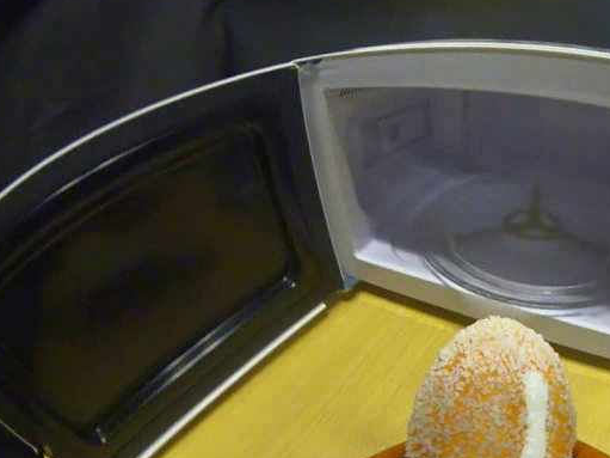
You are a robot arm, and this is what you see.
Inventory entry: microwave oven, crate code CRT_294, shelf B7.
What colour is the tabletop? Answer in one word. Yellow
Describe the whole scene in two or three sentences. A microwave stands on a yellow table with its door swung open to the left, showing a pale interior with a round turntable. In front of it, at the bottom right, is a rounded orange item covered in white flakes with a white stripe, above an orange edge. The background behind the microwave is dark.
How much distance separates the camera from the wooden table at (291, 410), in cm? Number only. 26.7
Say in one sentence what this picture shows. The picture shows an open, empty microwave on a table, with a rounded orange item speckled with white in front of it.
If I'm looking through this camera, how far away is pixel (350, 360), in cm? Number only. 29.2
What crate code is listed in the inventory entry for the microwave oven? The crate code listed is CRT_294.
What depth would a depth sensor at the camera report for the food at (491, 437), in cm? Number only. 8.9
